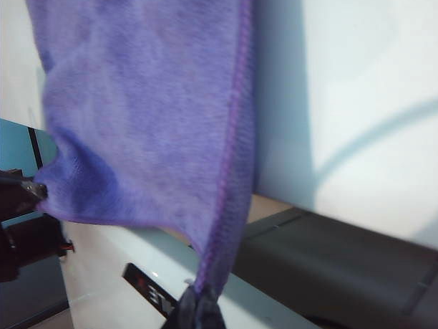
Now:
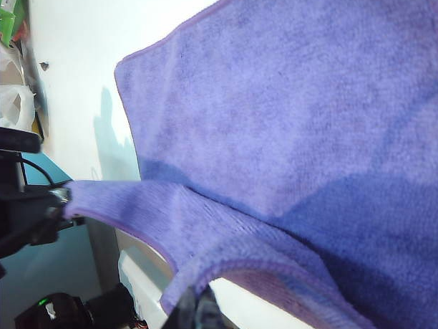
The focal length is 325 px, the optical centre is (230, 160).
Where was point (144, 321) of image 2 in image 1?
[72, 246]
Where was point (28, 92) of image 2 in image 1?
out of view
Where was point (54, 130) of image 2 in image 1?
out of view
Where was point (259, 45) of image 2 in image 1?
out of view
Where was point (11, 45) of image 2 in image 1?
out of view
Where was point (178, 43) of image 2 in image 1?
out of view
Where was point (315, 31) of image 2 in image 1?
out of view
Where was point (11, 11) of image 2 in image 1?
out of view
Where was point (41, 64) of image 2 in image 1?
out of view
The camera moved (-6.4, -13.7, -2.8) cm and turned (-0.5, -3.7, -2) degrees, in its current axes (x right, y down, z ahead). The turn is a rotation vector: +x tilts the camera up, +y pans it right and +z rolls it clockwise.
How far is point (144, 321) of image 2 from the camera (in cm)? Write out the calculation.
In image 1: (72, 246)
Lens distortion: small
Without the rotation = (72, 246) rotated by (0.5, 3.7, 2) degrees = (95, 236)
Parallax in y = 236 - 321 = -85 px
Pixels from centre = 236 - 160 = 76 px
Depth = (focal length * move down - pixels from centre * move ahead) / parallax = (325 * (-13.7) - 76 * (-2.8)) / (-85) = (-4452.5 - (-212.8)) / (-85) = -4239.7 / (-85) = 49.9 cm
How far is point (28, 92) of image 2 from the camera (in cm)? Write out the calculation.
In image 1: out of view, so can't triangulate
Estimated depth ~ 69.0 cm
